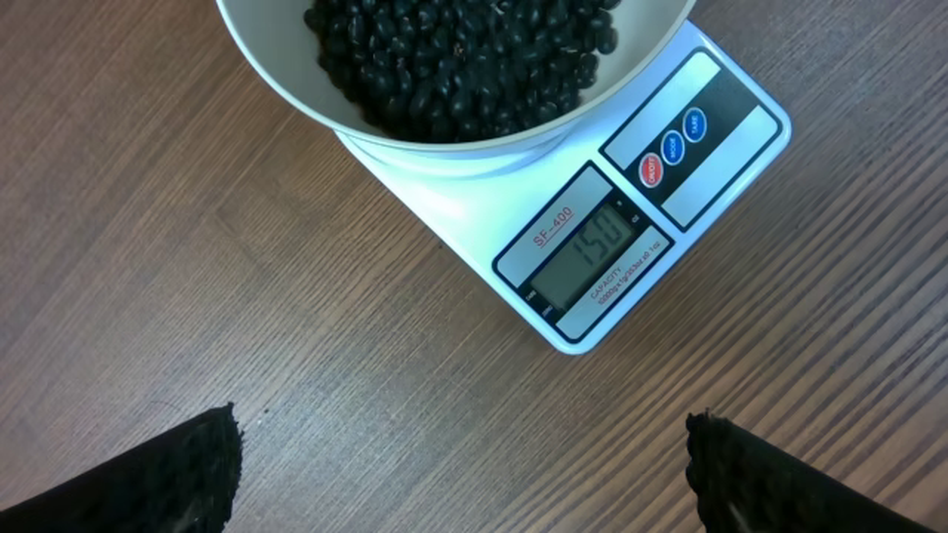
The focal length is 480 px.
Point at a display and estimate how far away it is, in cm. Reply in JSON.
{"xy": [594, 246], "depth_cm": 22.3}
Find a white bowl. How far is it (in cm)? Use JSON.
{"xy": [277, 43], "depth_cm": 17.8}
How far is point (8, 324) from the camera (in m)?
0.273
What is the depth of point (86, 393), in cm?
26.5
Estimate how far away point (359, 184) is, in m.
0.256
